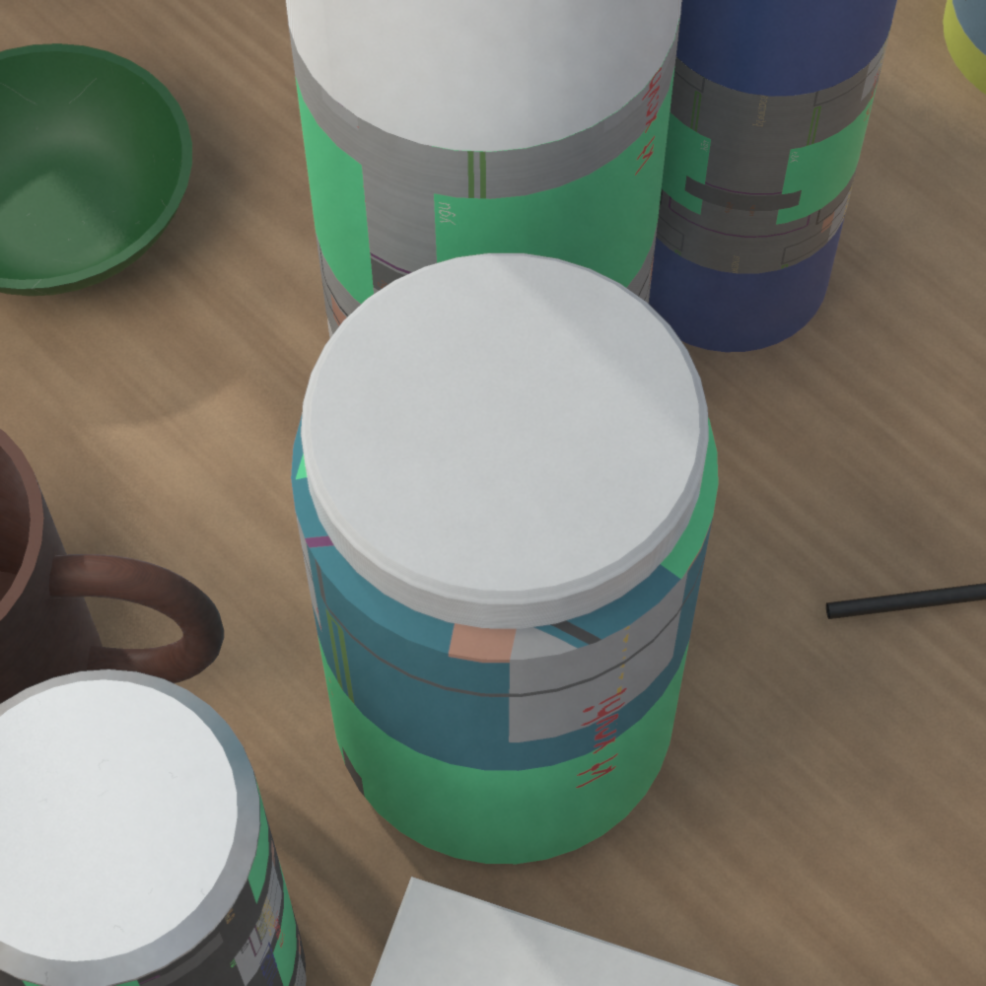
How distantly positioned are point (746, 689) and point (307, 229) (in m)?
0.193

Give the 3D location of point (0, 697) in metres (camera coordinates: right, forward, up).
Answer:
(-0.115, 0.493, -0.048)

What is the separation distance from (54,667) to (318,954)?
97 millimetres

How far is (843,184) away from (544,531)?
0.191 metres

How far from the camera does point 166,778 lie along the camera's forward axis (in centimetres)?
41.8

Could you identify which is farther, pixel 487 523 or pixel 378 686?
pixel 378 686

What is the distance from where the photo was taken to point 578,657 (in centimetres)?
42.5

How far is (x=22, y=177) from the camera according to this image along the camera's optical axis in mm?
635

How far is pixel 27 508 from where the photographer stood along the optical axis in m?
0.517

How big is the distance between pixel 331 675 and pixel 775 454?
0.165 m

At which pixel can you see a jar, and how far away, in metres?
[504,548], 0.409 metres

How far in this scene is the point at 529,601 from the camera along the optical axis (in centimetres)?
40.5

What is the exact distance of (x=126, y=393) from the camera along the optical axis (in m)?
0.603

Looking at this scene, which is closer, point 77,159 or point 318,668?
point 318,668

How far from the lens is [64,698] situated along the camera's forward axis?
0.426 metres

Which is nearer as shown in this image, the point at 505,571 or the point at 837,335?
the point at 505,571

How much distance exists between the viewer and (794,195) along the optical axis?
0.545m

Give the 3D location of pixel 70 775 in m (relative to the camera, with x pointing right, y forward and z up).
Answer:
(-0.084, 0.418, -0.056)
